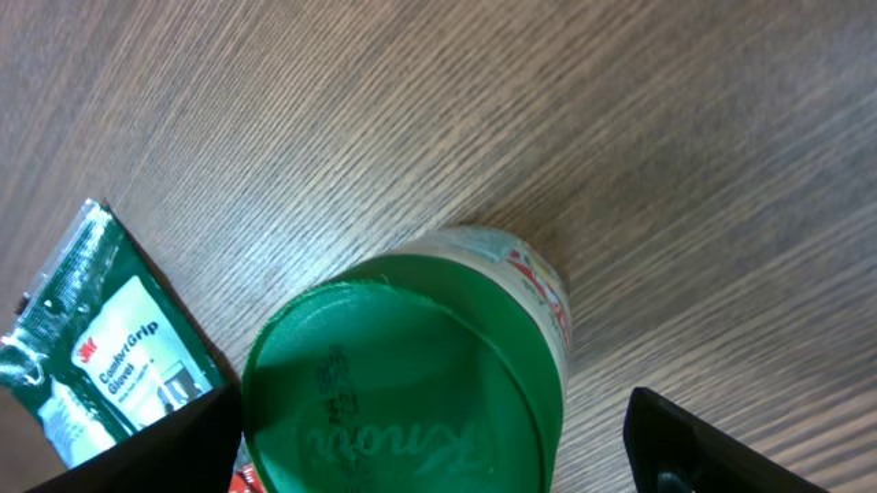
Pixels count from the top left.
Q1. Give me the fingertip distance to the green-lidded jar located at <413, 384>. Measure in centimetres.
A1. 1.8 cm.

